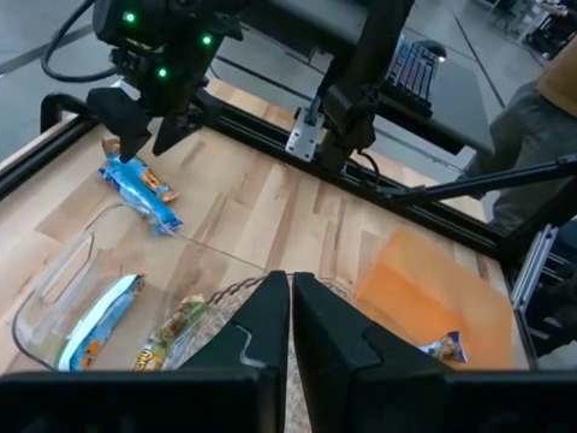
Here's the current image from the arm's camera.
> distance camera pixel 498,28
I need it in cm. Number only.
536.3
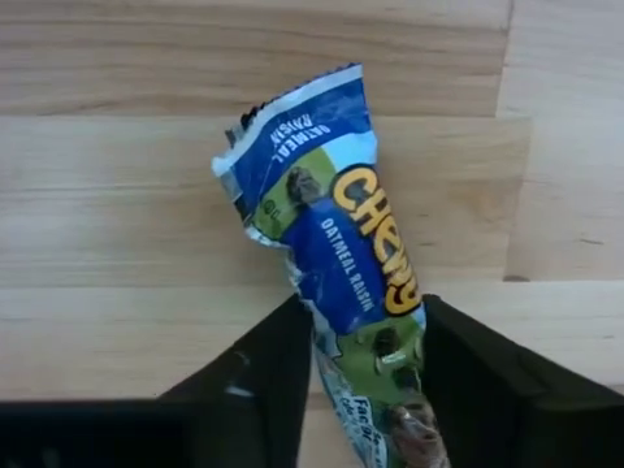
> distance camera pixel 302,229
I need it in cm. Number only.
8.6
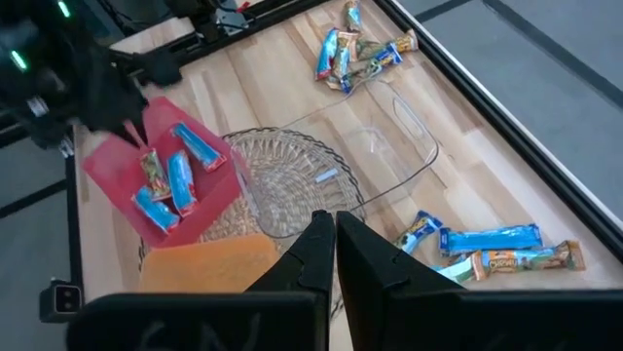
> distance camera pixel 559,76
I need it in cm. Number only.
151.9
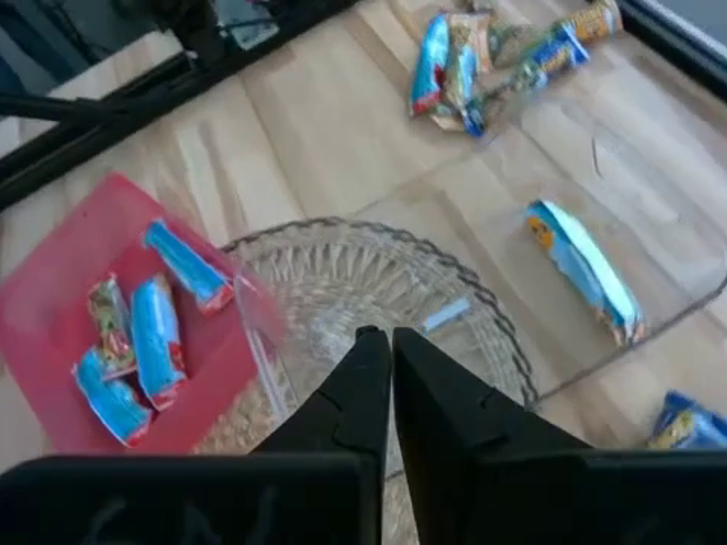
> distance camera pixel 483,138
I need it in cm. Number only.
45.6
